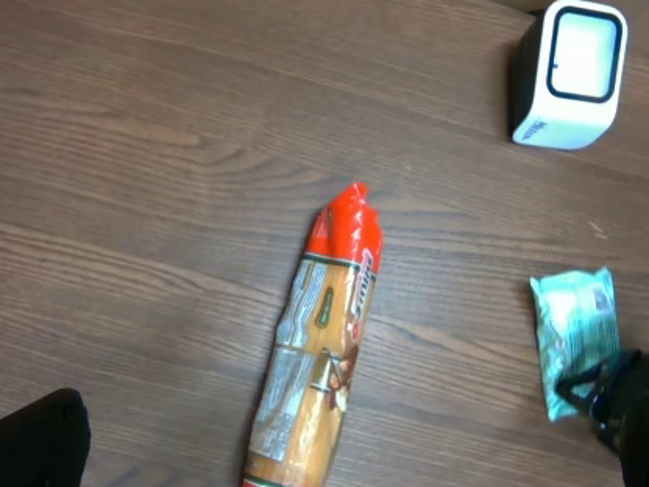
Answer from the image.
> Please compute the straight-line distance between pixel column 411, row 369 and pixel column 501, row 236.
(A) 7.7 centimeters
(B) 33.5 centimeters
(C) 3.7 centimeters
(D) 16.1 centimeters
(D)
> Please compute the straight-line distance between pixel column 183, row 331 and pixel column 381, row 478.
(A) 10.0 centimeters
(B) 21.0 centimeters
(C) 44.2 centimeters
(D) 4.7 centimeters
(B)
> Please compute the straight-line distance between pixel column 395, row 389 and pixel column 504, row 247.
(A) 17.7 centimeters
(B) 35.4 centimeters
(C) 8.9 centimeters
(A)
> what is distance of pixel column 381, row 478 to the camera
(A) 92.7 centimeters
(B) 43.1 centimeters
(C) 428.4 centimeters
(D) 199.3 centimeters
(B)
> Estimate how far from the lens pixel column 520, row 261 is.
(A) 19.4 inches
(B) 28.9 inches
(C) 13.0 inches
(A)
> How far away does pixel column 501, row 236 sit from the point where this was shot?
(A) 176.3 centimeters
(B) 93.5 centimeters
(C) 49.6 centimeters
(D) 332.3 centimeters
(C)
